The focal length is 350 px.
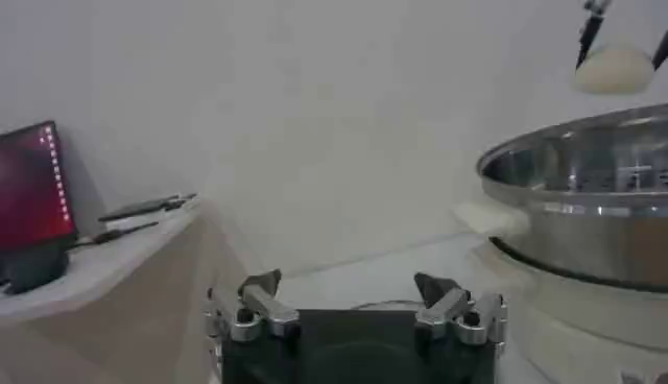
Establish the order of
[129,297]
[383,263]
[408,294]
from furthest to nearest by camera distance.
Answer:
[129,297] → [383,263] → [408,294]

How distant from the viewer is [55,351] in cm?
90.0

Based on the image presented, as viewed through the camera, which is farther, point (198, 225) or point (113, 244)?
point (198, 225)

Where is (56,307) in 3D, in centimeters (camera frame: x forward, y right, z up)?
(40.5, -32.5, -13.6)

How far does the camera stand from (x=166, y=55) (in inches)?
26.10

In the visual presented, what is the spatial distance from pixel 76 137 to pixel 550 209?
85.6 centimetres

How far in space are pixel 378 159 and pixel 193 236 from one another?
17.32 inches

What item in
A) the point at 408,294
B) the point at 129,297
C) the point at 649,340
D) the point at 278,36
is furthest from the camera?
the point at 129,297

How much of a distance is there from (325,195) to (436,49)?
347mm

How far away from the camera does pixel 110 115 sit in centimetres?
70.6

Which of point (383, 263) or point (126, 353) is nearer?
point (383, 263)

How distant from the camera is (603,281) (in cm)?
25.4

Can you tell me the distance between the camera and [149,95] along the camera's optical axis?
27.09 inches

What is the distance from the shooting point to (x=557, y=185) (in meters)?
0.448

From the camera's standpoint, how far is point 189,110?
69.0 centimetres

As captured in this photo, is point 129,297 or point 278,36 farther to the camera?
point 129,297

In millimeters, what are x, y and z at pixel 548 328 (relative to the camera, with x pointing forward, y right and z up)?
(324, 206, -129)

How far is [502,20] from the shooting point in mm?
592

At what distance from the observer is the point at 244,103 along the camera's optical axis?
67.7 centimetres

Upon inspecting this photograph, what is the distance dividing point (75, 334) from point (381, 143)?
907 mm

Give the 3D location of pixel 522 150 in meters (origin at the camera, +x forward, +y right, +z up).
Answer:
(0.446, 0.248, 0.054)

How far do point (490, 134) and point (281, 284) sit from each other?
1.726 feet

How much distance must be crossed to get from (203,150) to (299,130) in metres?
0.207
